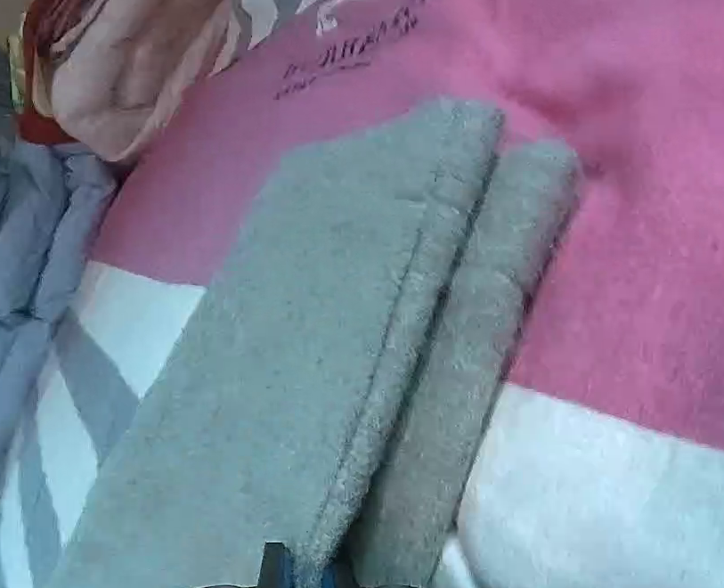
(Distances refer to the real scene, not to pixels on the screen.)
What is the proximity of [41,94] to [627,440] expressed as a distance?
0.856 meters

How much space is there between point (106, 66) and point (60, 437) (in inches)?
20.16

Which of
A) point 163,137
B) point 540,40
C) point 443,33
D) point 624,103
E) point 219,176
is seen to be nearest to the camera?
point 624,103

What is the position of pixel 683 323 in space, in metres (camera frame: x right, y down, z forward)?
(0.056, 0.003, 0.106)

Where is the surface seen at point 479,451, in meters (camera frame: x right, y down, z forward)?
(0.023, 0.030, 0.127)

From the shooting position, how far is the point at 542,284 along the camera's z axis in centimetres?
13.9

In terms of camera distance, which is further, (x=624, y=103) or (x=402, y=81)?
(x=402, y=81)

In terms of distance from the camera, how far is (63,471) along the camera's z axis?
0.403 metres

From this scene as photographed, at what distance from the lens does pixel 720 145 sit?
0.118 metres

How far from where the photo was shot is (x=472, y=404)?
0.432 feet

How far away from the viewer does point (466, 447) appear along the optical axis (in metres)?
0.127

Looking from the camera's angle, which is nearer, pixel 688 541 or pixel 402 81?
pixel 688 541

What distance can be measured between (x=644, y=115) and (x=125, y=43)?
778 millimetres

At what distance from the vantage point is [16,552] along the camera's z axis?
43.1 centimetres

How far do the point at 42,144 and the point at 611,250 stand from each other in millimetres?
856

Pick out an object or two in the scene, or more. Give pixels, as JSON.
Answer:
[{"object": "grey pants", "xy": [309, 339]}]

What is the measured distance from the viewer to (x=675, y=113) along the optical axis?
0.132 m

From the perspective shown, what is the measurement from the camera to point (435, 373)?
5.47 inches
